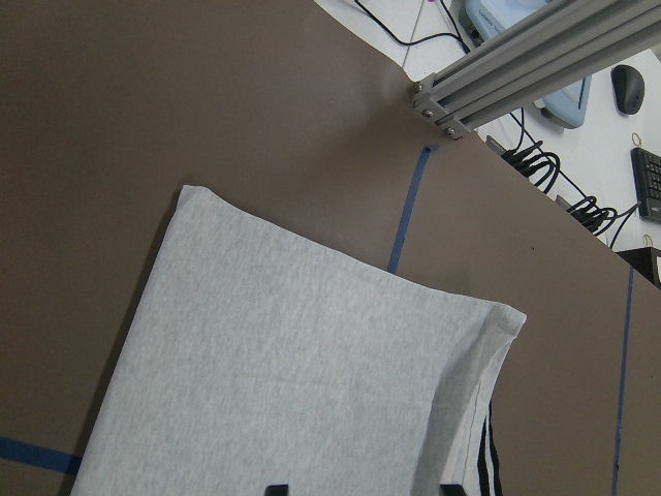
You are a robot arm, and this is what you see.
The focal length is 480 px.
**Question:** From the camera's point of view, which is nearer: pixel <523, 307> or the shirt @ <289, 371>?
**Answer:** Going with the shirt @ <289, 371>.

**Question:** From the camera's point of view, which is nearer: pixel <52, 194> or pixel <576, 394>?
**Answer:** Going with pixel <52, 194>.

**Question:** From the camera's point of view, which is nearer: pixel <326, 445> or pixel <161, 370>?
**Answer:** Going with pixel <161, 370>.

